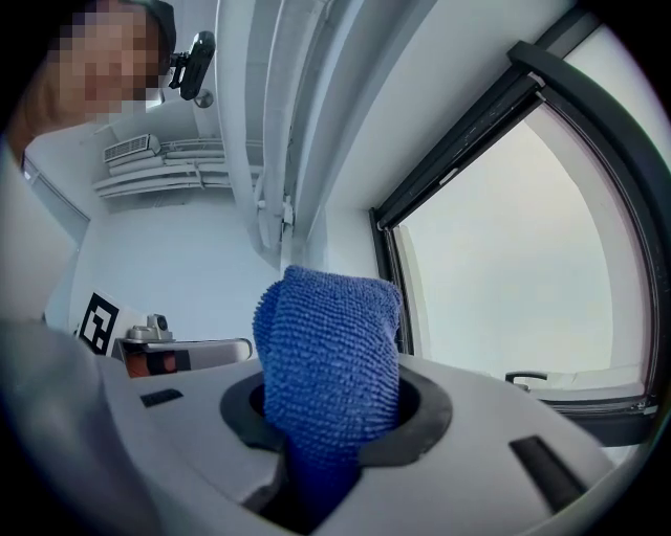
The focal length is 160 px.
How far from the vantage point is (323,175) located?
0.85m

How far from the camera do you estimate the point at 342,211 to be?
0.81 meters

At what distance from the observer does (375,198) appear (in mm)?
767

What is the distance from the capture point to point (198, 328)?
126.1cm

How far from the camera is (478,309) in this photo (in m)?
0.41

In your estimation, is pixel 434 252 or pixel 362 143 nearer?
pixel 362 143

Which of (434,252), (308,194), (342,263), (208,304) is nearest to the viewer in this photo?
(434,252)

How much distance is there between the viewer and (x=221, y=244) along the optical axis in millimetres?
1579

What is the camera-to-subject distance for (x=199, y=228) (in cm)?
152.6

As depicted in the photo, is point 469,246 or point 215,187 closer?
point 469,246

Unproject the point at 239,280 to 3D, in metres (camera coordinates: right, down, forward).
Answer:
(-1.052, 0.132, 1.553)

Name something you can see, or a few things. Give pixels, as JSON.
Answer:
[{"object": "cloth", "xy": [330, 350]}]

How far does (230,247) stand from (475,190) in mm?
2073

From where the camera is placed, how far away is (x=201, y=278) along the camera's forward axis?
1.41 m

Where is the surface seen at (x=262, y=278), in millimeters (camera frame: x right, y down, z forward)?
(-817, 122, 1647)

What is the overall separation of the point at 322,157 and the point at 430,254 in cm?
72.0

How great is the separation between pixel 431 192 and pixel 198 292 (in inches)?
81.87

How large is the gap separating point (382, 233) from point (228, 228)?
5.830 ft
